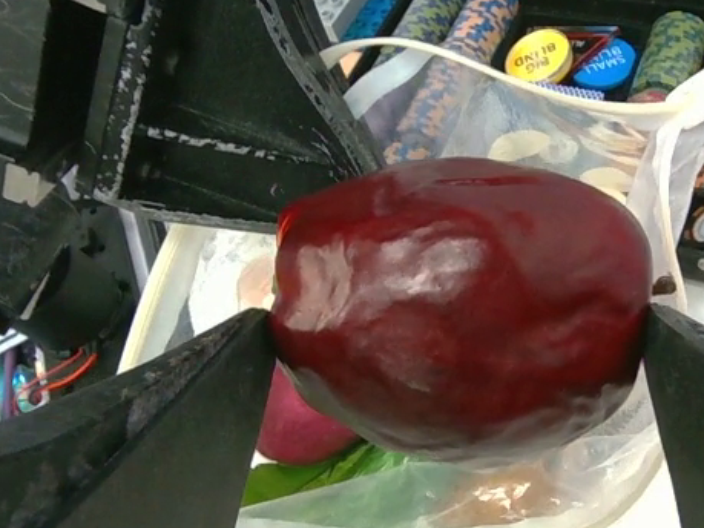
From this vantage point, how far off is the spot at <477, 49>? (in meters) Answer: approx. 0.463 meters
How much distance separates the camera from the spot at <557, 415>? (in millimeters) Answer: approx. 127 millimeters
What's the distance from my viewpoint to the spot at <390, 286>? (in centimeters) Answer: approx. 12.5 centimeters
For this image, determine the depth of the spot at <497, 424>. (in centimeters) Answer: approx. 12.6 centimeters
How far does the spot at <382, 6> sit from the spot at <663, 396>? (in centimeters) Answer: approx. 48.6 centimeters
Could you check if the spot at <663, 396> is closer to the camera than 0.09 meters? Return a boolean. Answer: false
